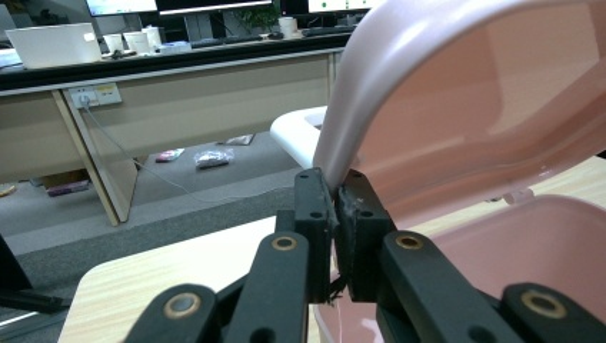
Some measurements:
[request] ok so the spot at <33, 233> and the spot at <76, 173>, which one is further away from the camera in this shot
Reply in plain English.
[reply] The more distant is the spot at <76, 173>.
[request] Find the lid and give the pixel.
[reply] <458, 92>
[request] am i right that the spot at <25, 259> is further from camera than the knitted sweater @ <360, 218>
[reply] I don't see the knitted sweater anywhere in the frame.
